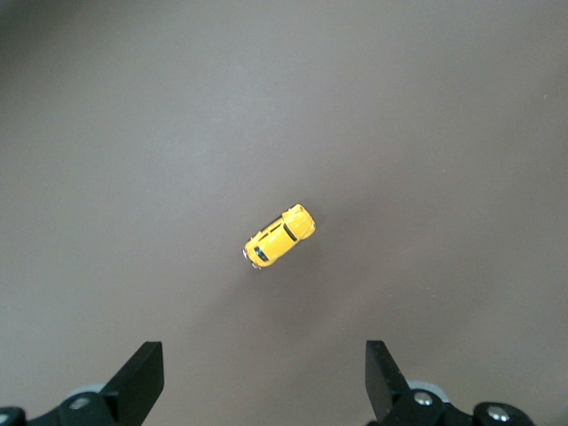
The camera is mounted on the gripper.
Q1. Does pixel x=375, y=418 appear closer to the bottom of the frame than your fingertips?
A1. Yes.

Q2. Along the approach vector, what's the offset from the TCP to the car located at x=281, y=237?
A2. Approximately 12.4 inches.

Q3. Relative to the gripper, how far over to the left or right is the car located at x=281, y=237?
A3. Right 0.1 inches.

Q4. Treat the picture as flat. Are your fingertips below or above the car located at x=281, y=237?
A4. Below.

